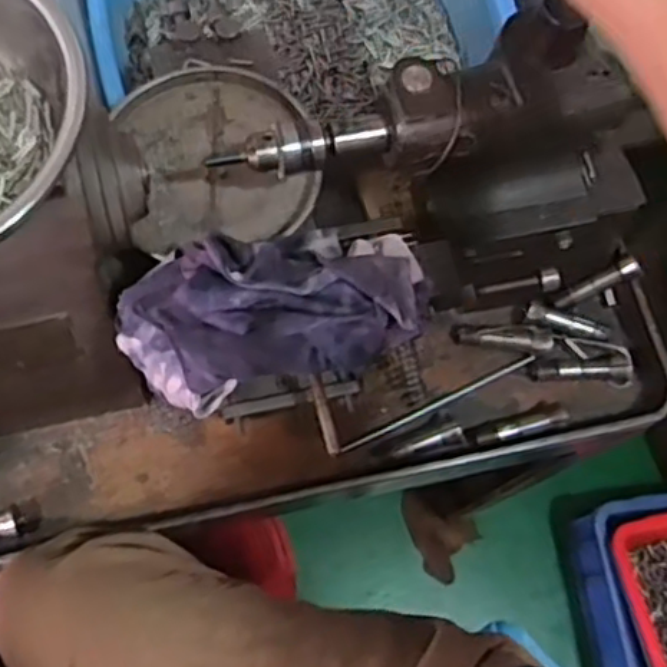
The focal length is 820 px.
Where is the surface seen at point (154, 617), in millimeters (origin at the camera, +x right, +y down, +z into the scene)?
(-108, 169, 487)

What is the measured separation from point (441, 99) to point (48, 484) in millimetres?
421

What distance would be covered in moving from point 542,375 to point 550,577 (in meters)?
0.71

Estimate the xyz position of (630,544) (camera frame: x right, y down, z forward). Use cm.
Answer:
(41.3, 29.5, 119.7)

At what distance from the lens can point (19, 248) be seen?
435 mm

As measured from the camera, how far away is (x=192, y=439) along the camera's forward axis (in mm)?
670

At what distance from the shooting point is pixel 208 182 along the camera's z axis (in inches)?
21.75

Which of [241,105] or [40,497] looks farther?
[40,497]

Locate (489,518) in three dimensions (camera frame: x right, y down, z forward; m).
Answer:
(0.241, 0.289, 1.319)

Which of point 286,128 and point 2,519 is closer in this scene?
point 286,128

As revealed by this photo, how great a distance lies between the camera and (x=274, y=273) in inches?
17.59

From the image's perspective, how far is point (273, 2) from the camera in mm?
727

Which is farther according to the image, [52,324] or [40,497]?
[40,497]

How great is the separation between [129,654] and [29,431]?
24.3 centimetres

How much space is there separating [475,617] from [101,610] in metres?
0.92

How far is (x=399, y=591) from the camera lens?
4.163ft

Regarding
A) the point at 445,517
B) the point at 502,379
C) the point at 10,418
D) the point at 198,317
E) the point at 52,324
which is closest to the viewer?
the point at 198,317

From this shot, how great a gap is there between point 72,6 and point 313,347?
1.202 feet

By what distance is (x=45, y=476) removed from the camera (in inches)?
25.54

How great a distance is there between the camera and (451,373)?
71.1 centimetres

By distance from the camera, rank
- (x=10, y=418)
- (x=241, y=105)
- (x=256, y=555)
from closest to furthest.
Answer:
1. (x=241, y=105)
2. (x=10, y=418)
3. (x=256, y=555)

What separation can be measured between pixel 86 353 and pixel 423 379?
287mm

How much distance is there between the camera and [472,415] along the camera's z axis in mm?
720
